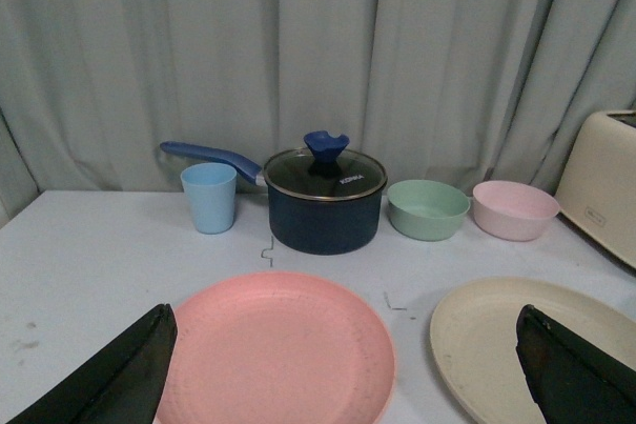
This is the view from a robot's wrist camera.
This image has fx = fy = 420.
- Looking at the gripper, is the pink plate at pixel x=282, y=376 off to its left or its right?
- left
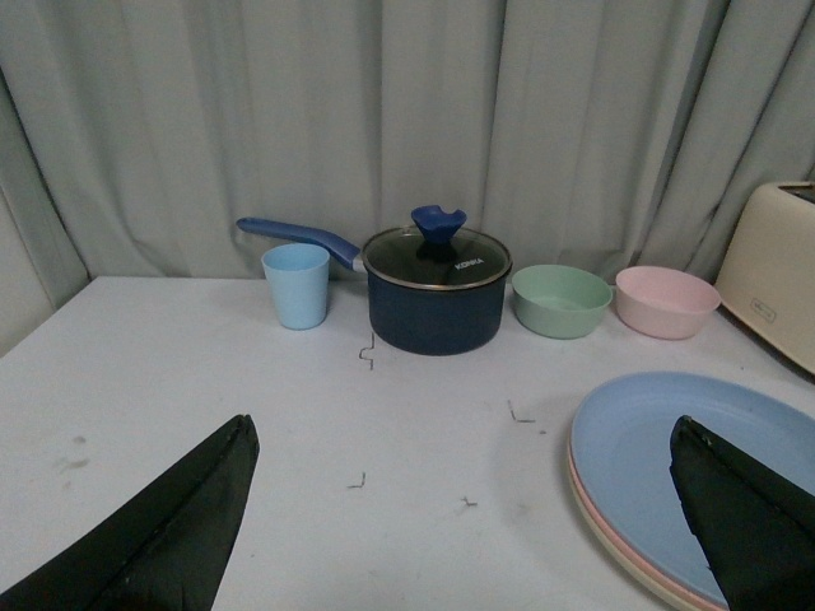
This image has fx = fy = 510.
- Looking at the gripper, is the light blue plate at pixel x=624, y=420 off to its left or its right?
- right
